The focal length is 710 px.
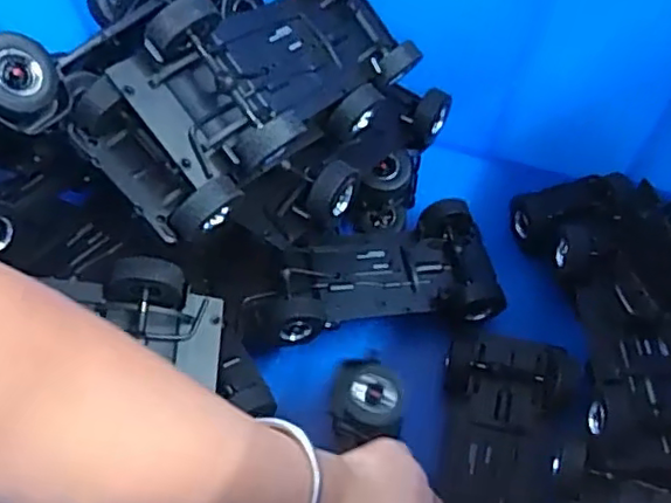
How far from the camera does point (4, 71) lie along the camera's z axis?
0.347 meters

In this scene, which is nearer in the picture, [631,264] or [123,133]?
[123,133]

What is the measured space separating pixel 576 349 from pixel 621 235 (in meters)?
0.081

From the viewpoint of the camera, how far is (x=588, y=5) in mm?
433

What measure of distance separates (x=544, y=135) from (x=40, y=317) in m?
0.414

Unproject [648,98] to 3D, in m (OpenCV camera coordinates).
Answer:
(0.209, -0.102, 0.469)

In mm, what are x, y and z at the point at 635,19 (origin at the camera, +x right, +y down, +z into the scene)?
(181, -140, 426)

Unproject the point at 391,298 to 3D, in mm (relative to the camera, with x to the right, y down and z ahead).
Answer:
(38, 32, 482)

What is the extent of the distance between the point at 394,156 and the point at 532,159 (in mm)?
140

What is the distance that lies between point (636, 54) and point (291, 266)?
260mm

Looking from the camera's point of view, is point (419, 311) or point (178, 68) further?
point (419, 311)

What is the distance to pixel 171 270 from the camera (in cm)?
39.4

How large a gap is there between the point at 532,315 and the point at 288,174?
0.657ft

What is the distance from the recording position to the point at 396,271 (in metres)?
0.499

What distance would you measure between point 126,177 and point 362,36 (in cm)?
18.2

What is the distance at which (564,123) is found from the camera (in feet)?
1.700

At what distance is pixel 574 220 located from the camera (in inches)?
19.36

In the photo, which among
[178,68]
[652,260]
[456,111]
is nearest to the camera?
[178,68]

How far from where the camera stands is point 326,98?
432mm

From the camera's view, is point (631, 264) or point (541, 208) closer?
point (631, 264)

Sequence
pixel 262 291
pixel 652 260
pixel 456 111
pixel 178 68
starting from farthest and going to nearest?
pixel 456 111 → pixel 262 291 → pixel 652 260 → pixel 178 68

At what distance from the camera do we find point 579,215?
49.0 cm

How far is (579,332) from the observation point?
0.469 meters
